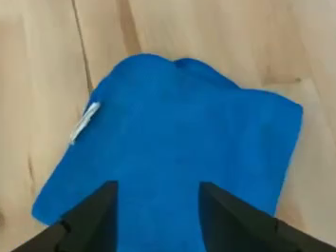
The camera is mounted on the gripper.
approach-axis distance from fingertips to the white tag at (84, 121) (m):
0.116
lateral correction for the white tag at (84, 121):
left
